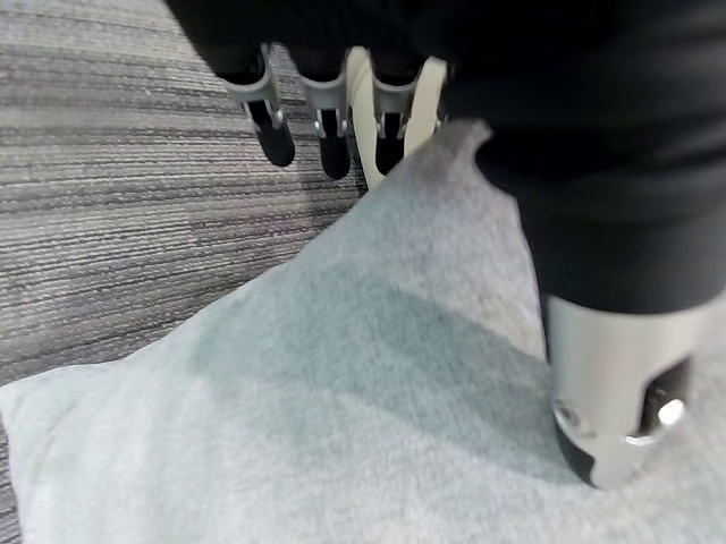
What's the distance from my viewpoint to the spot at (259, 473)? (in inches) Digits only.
4.3
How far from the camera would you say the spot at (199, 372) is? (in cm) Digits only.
14.4
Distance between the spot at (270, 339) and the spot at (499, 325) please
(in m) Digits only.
0.078
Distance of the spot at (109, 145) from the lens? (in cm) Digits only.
37.3
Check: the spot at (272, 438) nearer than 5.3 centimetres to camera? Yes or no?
no
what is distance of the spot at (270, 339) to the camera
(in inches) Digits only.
5.0
